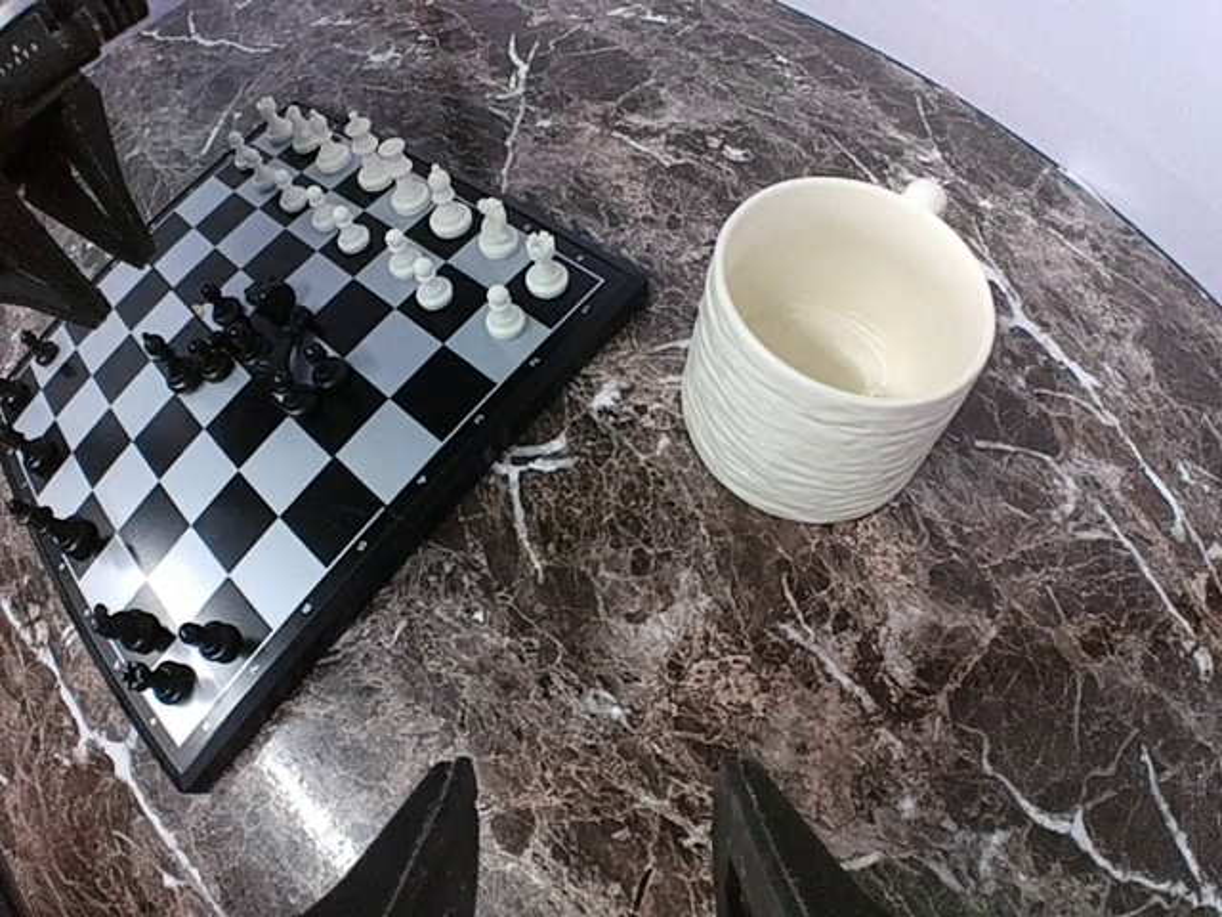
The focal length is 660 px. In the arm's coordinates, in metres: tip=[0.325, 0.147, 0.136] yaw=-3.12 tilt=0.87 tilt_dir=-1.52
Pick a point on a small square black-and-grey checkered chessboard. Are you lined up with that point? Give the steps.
Small square black-and-grey checkered chessboard: at (260, 520)
Where the gripper would land if lowered straight down: (611, 762)
Offset right in the image ≈ -0.137 m
Offset up in the image ≈ 0.084 m
Image right, in the arm's axes = (cos(yaw), sin(yaw)) = (cos(-3.12), sin(-3.12)) = (-1.000, -0.022)
Image up, in the arm's axes = (-sin(yaw), cos(yaw)) = (0.022, -1.000)
Move = offset right × image right + offset up × image up = -0.137 × (-1.000, -0.022) + 0.084 × (0.022, -1.000) = (0.139, -0.081) m
Goal = tip + move = (0.325, 0.147) + (0.139, -0.081) = (0.464, 0.066) m
Distance to move = √(0.139² + (-0.081)²) = 0.161 m
Lined up (within 0.02 m)? 0.161 ≥ 0.02, so no
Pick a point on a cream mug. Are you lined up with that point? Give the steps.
Cream mug: at (842, 339)
Where the gripper would land if lowered straight down: (611, 762)
Offset right in the image ≈ 0.093 m
Offset up in the image ≈ 0.151 m
Image right, in the arm's axes = (cos(yaw), sin(yaw)) = (cos(-3.12), sin(-3.12)) = (-1.000, -0.022)
Image up, in the arm's axes = (-sin(yaw), cos(yaw)) = (0.022, -1.000)
Move = offset right × image right + offset up × image up = 0.093 × (-1.000, -0.022) + 0.151 × (0.022, -1.000) = (-0.090, -0.153) m
Goal = tip + move = (0.325, 0.147) + (-0.090, -0.153) = (0.235, -0.006) m
Distance to move = √((-0.090)² + (-0.153)²) = 0.178 m
Lined up (within 0.02 m)? 0.178 ≥ 0.02, so no
